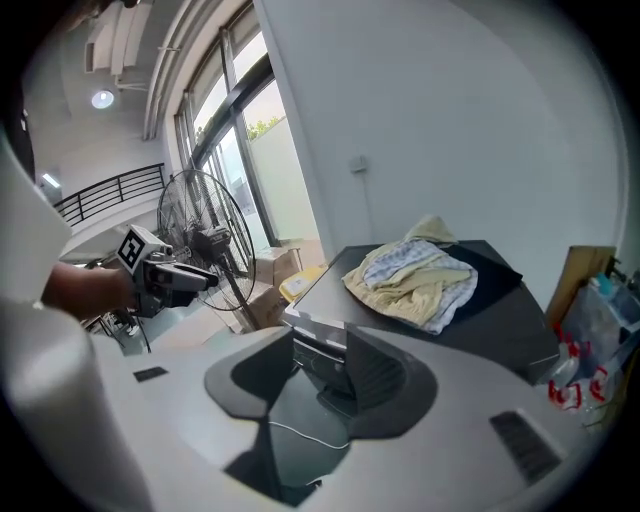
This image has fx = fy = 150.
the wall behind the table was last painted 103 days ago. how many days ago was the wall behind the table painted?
it was painted 103 days ago.
Estimate the camera's range to the point at [220, 332].
1.548m.
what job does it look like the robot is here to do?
probably handling or folding laundry
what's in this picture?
a fisheye view of a bright room with a robot's white and grey body in front, a black-topped table holding a crumpled pile of cloth, a big fan, and tall windows behind.
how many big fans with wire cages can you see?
just one
